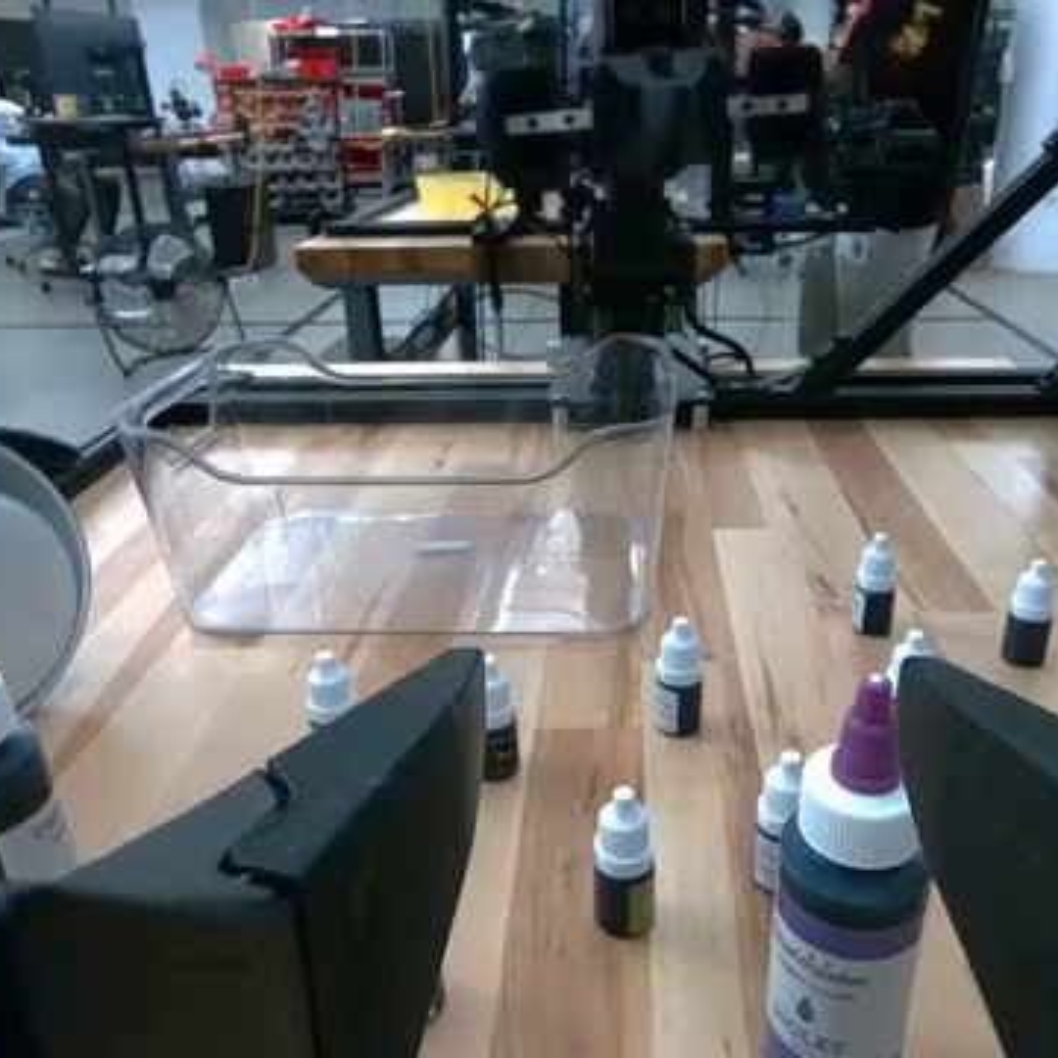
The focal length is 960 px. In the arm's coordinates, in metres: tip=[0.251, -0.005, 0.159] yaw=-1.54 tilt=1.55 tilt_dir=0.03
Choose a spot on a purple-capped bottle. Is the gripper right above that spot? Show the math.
Purple-capped bottle: pixel (844, 880)
Going straight down, the gripper lands: below the image
Offset right in the image ≈ 0.031 m
Offset up in the image ≈ 0.050 m
Image right, in the arm's axes = (cos(yaw), sin(yaw)) = (cos(-1.54), sin(-1.54)) = (0.031, -1.000)
Image up, in the arm's axes = (-sin(yaw), cos(yaw)) = (1.000, 0.031)
Move = offset right * image right + offset up * image up = 0.031 * (0.031, -1.000) + 0.050 * (1.000, 0.031) = (0.051, -0.029) m
Goal = tip + move = (0.251, -0.005) + (0.051, -0.029) = (0.302, -0.034) m
Length of the move = sqrt(0.051^2 + (-0.029)^2) = 0.059 m
Lined up (within 0.02 m)? 0.059 >= 0.02, so no
